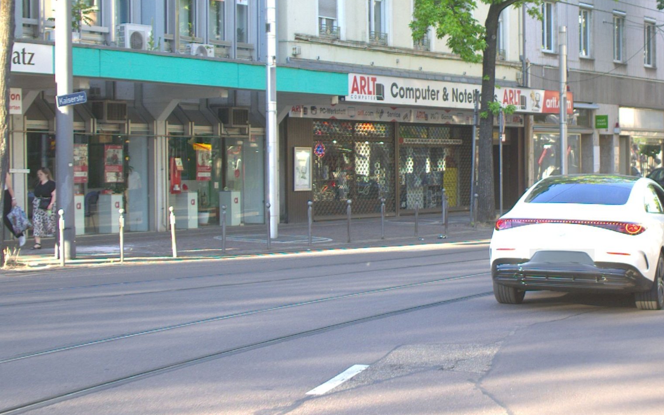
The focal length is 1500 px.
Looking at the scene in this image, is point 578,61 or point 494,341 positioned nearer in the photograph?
point 494,341

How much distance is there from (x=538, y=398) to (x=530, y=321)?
496 centimetres

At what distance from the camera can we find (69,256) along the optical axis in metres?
26.8

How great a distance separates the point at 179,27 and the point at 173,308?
20468 mm

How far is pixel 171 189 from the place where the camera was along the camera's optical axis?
35115mm

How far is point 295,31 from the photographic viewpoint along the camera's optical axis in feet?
130

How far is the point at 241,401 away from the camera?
9.95m

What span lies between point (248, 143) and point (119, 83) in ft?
19.8

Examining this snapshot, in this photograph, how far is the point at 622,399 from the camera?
10132mm

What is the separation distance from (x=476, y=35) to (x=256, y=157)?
6637 millimetres

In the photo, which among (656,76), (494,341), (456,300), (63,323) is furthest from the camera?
(656,76)

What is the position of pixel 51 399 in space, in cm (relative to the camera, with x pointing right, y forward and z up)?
(-185, 993, -126)

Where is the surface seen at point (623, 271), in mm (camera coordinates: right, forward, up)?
(2902, 14900, -633)

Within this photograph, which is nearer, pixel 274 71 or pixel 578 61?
pixel 274 71

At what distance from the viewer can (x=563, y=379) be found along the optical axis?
36.3 ft

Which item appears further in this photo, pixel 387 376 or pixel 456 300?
pixel 456 300

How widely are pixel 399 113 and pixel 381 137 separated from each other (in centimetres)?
113

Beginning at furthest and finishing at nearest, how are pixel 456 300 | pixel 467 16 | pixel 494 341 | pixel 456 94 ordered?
1. pixel 456 94
2. pixel 467 16
3. pixel 456 300
4. pixel 494 341

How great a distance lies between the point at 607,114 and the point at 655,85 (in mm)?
4936

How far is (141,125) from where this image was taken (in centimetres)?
3424

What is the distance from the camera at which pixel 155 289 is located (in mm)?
19498

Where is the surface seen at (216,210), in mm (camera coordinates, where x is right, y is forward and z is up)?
(-2950, 38314, -65)

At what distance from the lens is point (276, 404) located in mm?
9827
